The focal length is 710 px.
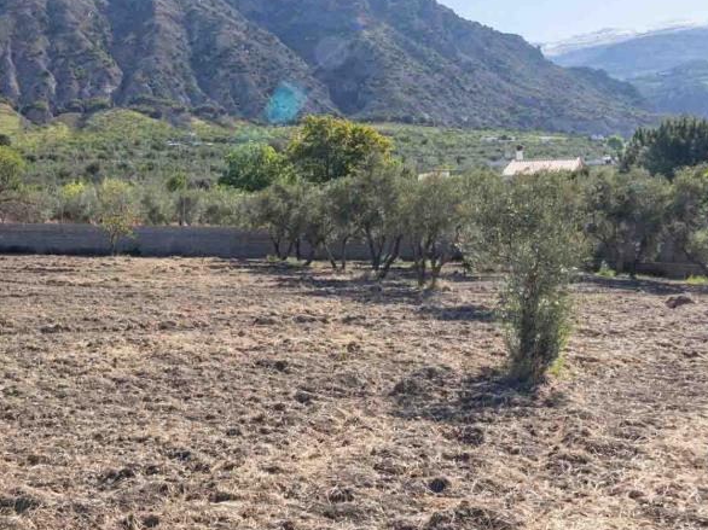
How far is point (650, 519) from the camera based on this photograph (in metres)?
7.87

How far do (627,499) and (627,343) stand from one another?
968 centimetres

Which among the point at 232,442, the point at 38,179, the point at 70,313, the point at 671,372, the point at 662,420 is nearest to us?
the point at 232,442

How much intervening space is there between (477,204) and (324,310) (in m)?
8.47

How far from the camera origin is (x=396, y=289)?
27.0 metres

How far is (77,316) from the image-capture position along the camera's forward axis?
1740 cm

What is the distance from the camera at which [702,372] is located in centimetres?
1491

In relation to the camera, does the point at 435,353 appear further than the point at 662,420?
Yes

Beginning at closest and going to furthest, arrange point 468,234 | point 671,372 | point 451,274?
point 671,372 → point 468,234 → point 451,274

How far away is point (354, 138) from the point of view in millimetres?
53228

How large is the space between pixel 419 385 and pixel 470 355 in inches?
119

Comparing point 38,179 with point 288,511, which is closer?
point 288,511

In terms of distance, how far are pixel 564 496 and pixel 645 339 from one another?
34.9 feet

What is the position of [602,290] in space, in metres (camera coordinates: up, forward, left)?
(-0.83, 27.96, -8.10)

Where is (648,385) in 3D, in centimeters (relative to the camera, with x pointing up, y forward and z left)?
(-198, 1362, -460)

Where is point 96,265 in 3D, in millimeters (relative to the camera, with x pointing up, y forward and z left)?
(-36, 32215, 12361)

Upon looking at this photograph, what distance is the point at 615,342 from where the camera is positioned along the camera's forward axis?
1767 centimetres

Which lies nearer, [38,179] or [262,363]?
[262,363]

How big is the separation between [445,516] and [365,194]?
78.4ft

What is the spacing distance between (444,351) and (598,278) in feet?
61.9

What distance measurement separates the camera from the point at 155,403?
33.8 ft

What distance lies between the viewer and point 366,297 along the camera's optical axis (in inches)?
965

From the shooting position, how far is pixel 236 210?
4283cm
